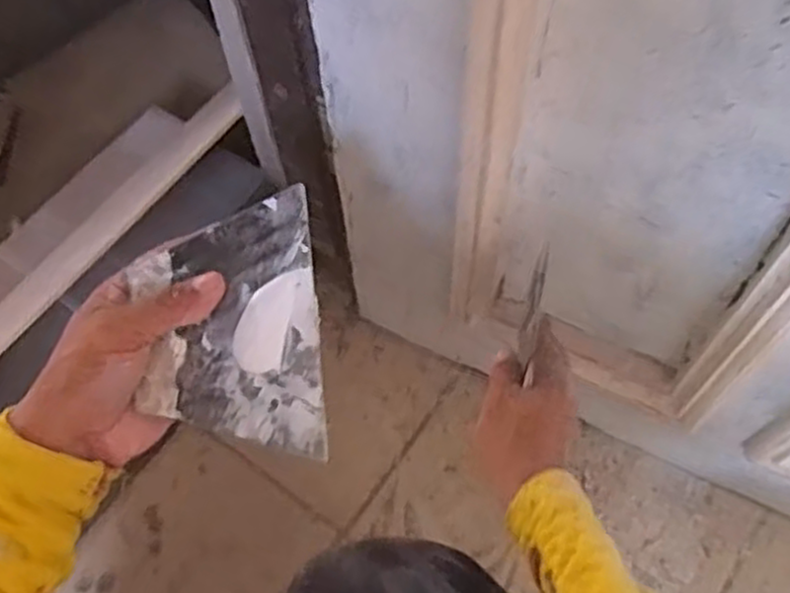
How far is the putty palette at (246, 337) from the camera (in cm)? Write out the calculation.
Edges: (292, 184), (292, 454)
Physical size ≈ 14.2 cm
Size in the image = 454 - 184 = 270 px
Focal length ≈ 780 px
Depth = focal length * physical size / size in the image = 780 * 14.2 / 270 = 41.0 cm
